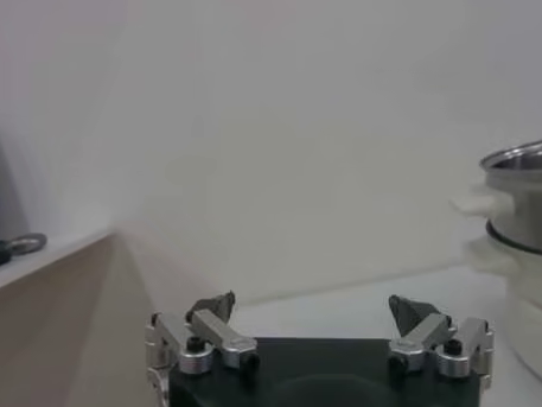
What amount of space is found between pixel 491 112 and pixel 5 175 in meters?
0.93

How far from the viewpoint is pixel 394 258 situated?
713mm

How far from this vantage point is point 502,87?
2.120 ft

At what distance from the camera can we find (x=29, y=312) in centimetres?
84.9

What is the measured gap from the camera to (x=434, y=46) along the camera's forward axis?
653 mm

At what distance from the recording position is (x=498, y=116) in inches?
25.74

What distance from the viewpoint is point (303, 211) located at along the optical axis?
2.381 feet

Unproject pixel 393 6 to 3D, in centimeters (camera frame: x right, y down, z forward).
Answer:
(20.8, -33.3, 65.4)

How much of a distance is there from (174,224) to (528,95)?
0.68 meters

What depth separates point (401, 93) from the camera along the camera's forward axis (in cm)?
67.1

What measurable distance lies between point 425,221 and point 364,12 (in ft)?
1.25

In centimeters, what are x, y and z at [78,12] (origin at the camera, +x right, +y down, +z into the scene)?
(-34.7, -34.5, 73.4)

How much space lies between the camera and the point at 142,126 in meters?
0.75

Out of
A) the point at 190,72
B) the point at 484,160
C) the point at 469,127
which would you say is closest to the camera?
the point at 484,160

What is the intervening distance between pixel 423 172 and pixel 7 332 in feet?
3.02

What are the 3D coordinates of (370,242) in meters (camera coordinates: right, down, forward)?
(0.186, 0.073, 0.716)

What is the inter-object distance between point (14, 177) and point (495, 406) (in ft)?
2.89

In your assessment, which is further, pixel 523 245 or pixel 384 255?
pixel 384 255

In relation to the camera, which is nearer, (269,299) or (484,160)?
(484,160)

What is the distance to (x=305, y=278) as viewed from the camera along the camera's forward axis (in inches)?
29.22

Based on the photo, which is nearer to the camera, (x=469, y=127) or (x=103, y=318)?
(x=469, y=127)

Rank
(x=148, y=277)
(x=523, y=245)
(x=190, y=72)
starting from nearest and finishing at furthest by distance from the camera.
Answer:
(x=523, y=245) → (x=190, y=72) → (x=148, y=277)

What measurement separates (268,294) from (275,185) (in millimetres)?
212
